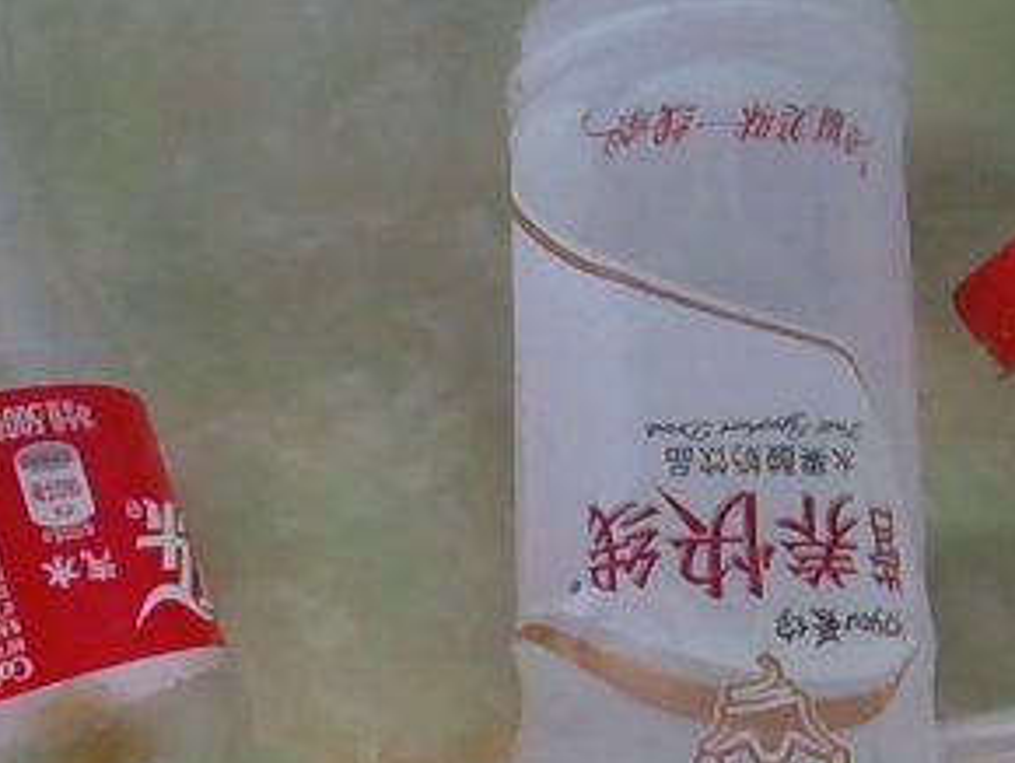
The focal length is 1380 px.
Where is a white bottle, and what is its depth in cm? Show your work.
Position in the image: (726, 621)
Edge pixels: (521, 595), (923, 591)
Span in pixels = sqrt((923 - 521)^2 + (595 - 591)^2) = 402 px
Actual span ≈ 6.0 cm
Distance = focal length * actual span / span in pixels = 1380 * 6.0 / 402 = 20.6 cm
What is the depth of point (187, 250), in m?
0.274
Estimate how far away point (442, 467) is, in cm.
26.6
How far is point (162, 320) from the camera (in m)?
0.271
